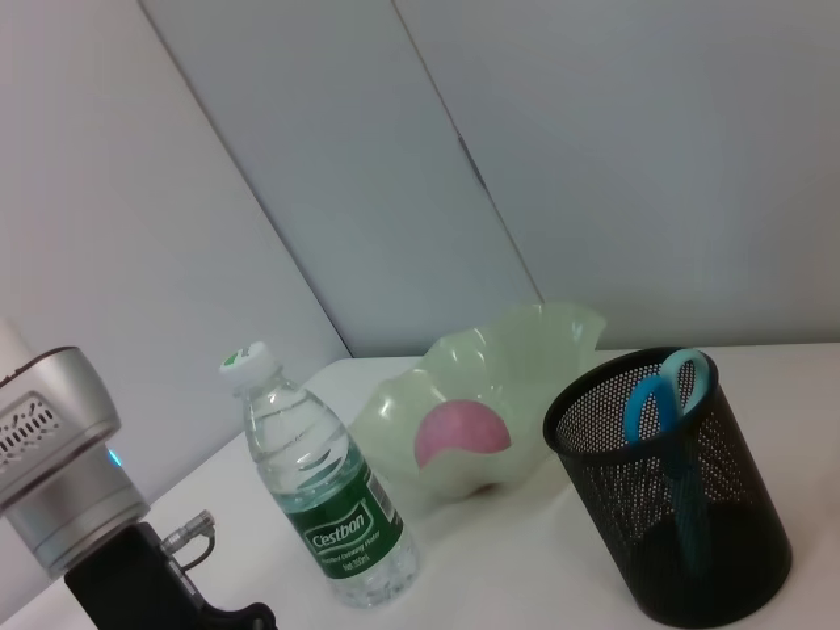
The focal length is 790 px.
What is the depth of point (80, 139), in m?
0.840
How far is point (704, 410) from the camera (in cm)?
33.1
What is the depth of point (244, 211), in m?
0.945
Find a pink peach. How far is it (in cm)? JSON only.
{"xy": [460, 437], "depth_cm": 53.3}
